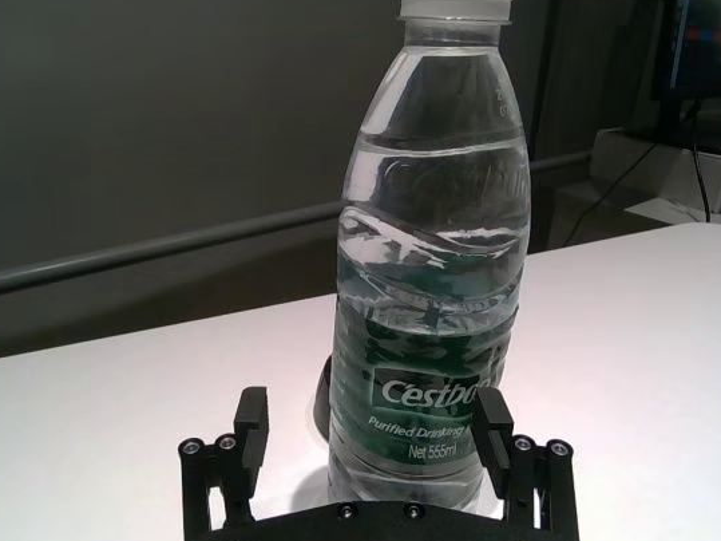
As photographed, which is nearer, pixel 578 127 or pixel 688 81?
pixel 688 81

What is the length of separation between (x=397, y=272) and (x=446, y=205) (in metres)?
0.024

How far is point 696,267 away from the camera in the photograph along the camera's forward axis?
1.725 feet

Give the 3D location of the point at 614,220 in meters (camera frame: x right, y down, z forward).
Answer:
(0.462, -0.092, 0.964)

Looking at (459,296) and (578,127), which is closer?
(459,296)

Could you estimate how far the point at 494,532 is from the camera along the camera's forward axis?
10.5cm

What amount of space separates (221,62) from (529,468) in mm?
772

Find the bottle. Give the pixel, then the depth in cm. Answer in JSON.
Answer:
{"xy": [436, 248], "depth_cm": 14.9}

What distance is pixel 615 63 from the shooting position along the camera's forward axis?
1.132 m

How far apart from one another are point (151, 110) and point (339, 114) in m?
0.329

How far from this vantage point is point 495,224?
150 mm

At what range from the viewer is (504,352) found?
0.179 metres

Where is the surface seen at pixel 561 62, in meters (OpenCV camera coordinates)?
(0.466, -0.485, 1.219)

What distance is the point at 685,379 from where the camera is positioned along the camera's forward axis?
0.352 m

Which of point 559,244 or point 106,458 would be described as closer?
point 106,458

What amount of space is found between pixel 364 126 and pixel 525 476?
0.347 feet

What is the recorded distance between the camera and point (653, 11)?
3.550ft

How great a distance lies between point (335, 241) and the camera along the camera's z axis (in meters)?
1.046
